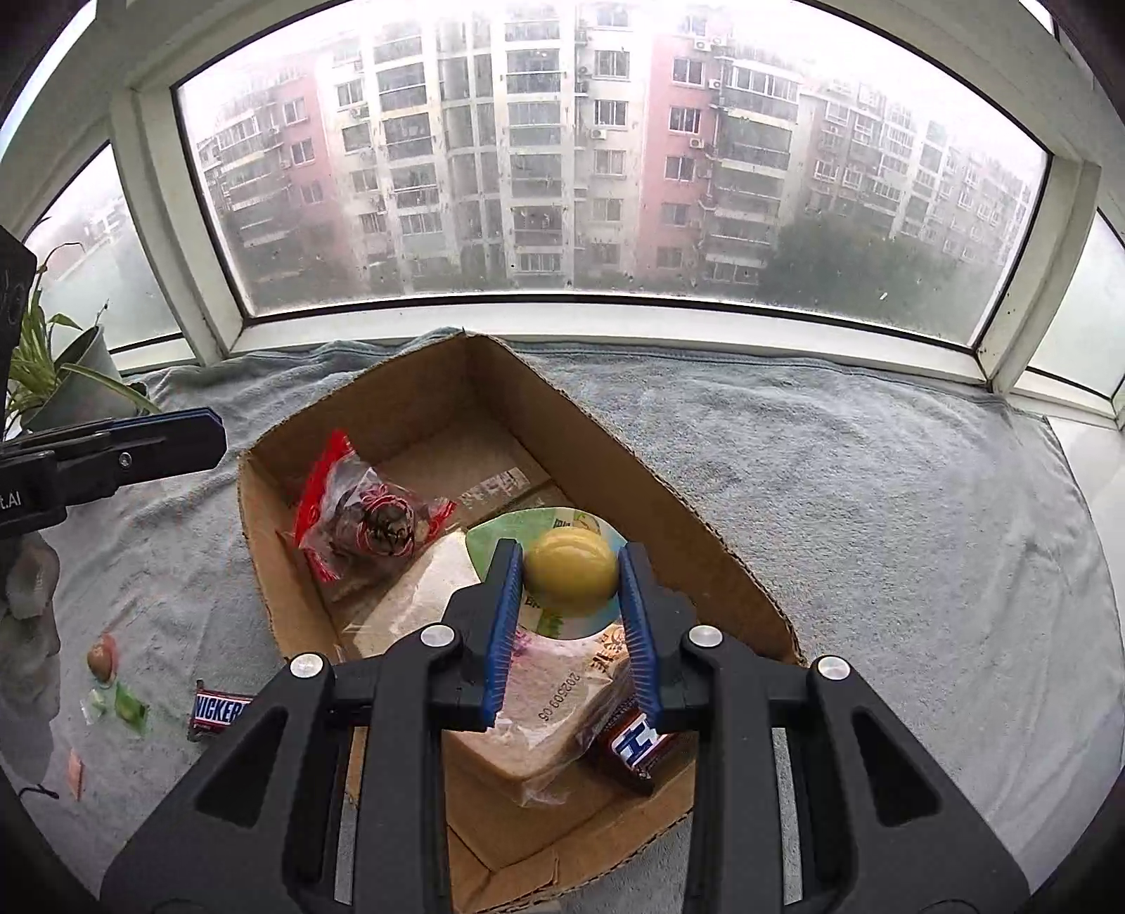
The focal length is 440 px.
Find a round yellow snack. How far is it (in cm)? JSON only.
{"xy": [568, 566], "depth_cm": 10.4}
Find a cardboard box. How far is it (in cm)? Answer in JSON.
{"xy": [455, 417], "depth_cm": 28.4}
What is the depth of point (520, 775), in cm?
12.4
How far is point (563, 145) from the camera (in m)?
0.255
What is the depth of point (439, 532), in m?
0.217
